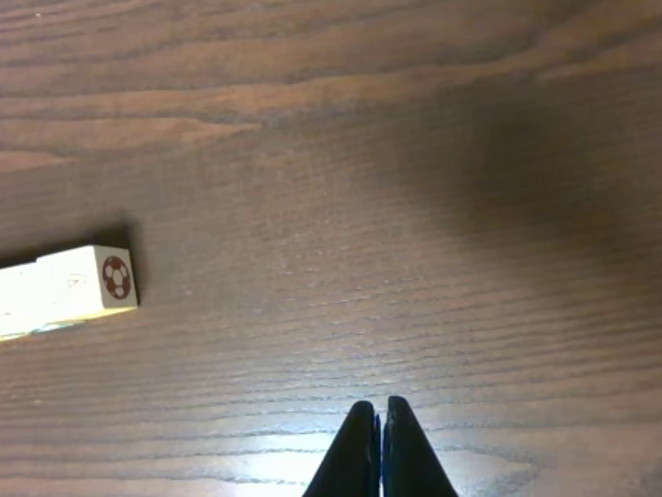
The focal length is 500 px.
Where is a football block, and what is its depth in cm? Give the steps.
Position in the image: (14, 302)
Edge pixels: (1, 269), (15, 336)
Span in pixels = sqrt((15 - 1)**2 + (336 - 269)**2) = 68 px
Physical span ~ 3.2 cm
Depth = focal length * physical span / span in pixels = 500 * 3.2 / 68 = 23.5 cm
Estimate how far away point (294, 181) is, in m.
0.246
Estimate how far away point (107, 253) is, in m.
0.234
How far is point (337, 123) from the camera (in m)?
0.245
